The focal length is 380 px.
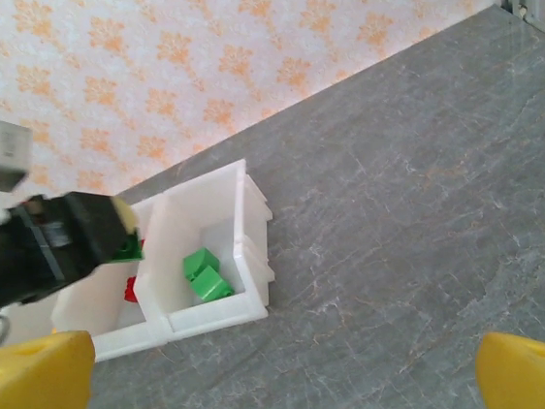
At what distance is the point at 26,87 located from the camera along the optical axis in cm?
59.8

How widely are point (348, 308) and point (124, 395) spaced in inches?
10.58

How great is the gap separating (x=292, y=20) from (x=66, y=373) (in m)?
0.580

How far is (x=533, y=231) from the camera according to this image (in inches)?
12.63

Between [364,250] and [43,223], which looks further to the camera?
[364,250]

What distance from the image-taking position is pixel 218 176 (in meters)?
0.458

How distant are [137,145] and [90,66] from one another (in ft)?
0.491

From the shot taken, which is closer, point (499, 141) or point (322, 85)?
point (499, 141)

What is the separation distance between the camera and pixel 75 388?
0.087 metres

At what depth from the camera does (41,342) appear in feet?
0.275

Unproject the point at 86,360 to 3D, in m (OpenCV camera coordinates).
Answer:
(-0.045, 0.037, 0.091)

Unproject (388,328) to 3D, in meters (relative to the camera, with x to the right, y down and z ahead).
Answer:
(0.102, 0.109, 0.329)

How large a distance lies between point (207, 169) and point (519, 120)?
440 millimetres

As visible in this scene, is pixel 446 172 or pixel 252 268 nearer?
pixel 252 268

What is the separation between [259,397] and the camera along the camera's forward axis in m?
0.346

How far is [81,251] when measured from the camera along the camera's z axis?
0.285 metres

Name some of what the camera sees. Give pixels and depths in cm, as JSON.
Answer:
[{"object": "table", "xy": [407, 222], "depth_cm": 38.6}]

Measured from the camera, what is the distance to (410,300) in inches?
13.17
